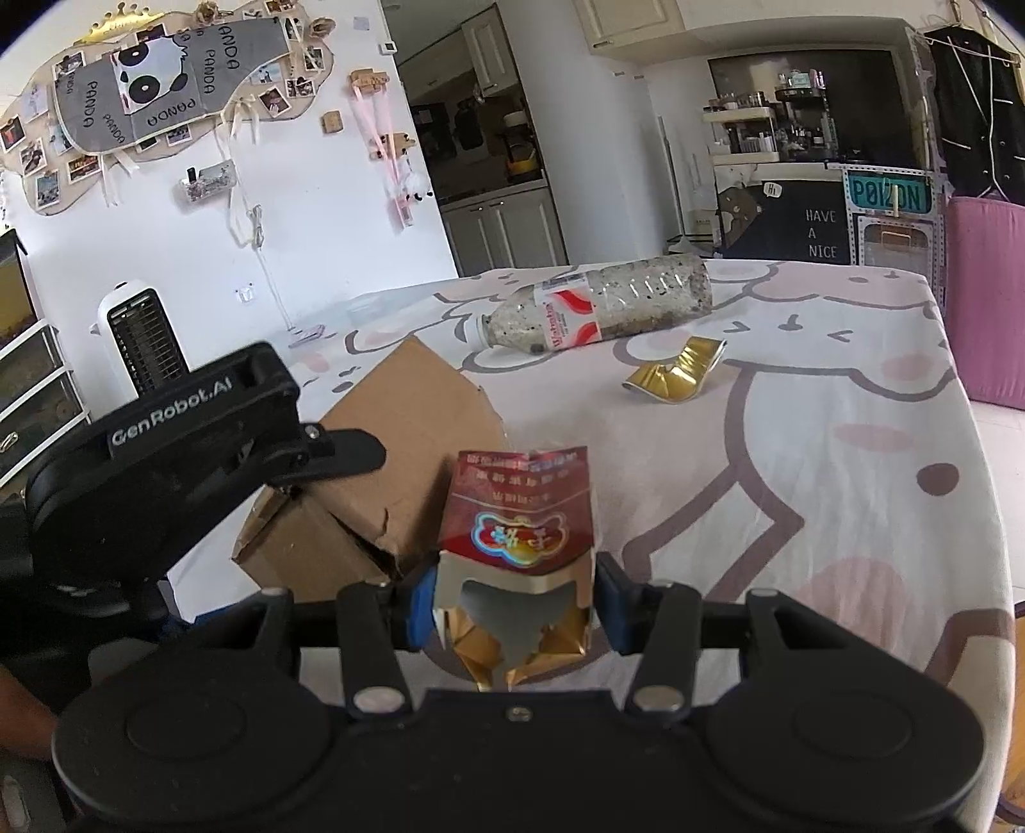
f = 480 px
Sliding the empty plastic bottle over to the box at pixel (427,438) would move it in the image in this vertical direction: down.
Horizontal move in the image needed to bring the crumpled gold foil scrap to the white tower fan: left.
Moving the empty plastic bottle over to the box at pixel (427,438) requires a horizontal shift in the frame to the left.
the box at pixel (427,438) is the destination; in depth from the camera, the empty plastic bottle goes closer
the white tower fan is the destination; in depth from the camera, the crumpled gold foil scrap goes farther
